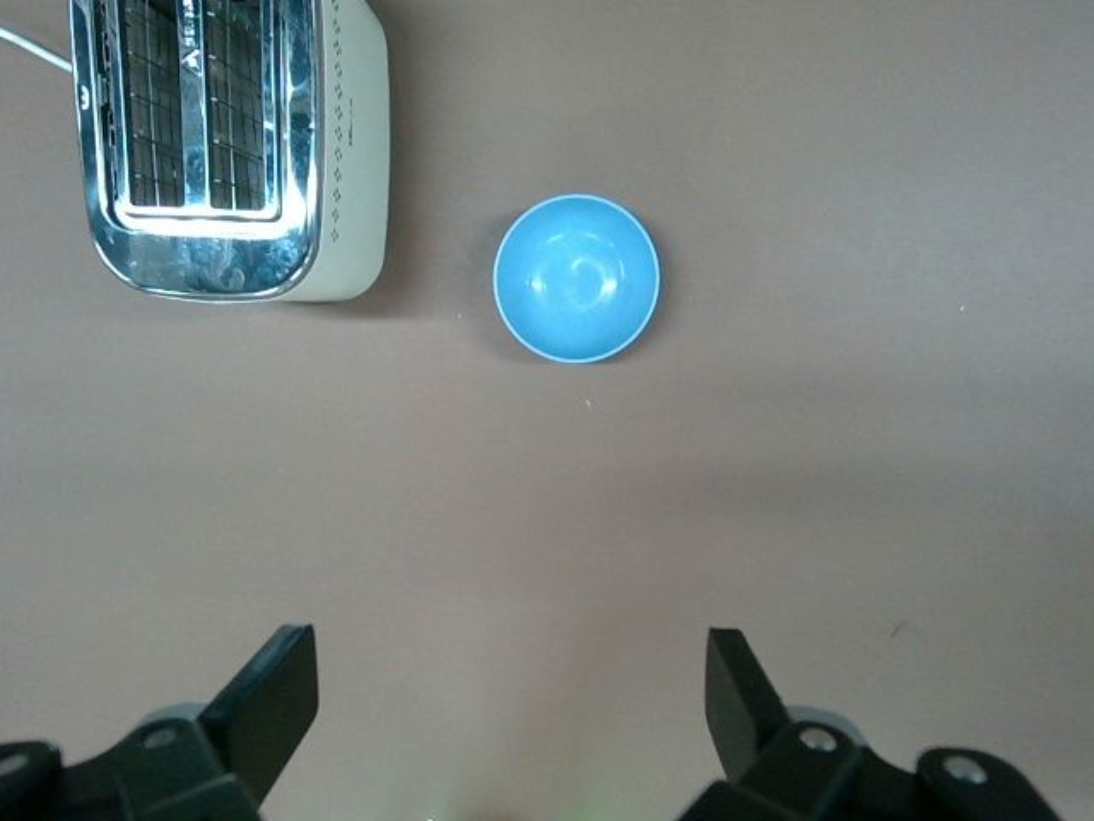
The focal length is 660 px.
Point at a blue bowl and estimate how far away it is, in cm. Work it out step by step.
Location: (576, 276)
Endpoints: (576, 195), (576, 363)
Size in the image = 363 - 195 = 168 px
Physical size ≈ 13.9 cm
Distance = focal length * physical size / size in the image = 660 * 13.9 / 168 = 54.6 cm
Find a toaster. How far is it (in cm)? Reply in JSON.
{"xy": [223, 139], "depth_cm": 41.5}
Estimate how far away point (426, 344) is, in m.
0.60
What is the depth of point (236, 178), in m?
0.42
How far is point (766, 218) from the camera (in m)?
0.57
